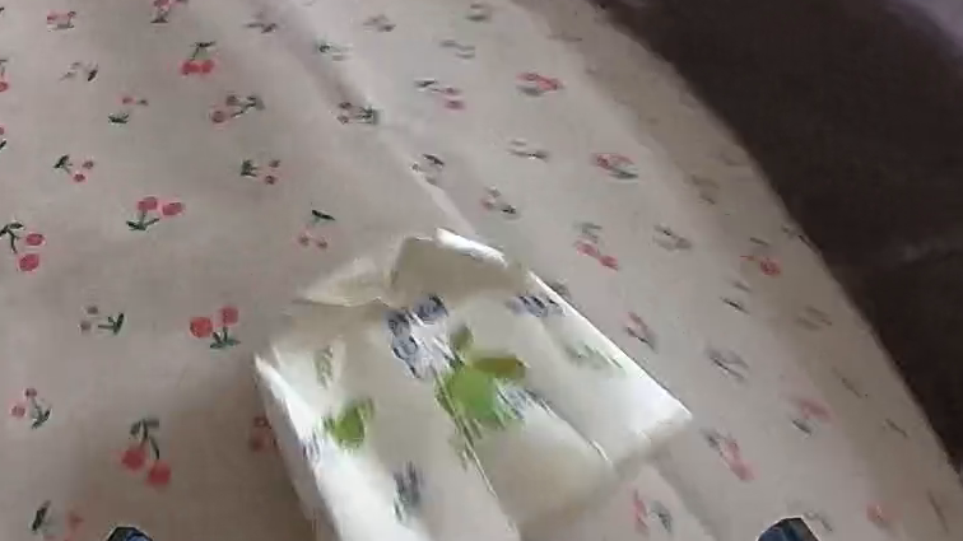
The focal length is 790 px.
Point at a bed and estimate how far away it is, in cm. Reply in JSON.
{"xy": [922, 56], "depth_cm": 28.4}
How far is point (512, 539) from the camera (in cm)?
16.5
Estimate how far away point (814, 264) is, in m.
0.300
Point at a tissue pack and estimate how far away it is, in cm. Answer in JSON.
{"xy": [464, 425], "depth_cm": 17.8}
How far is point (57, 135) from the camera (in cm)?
23.2
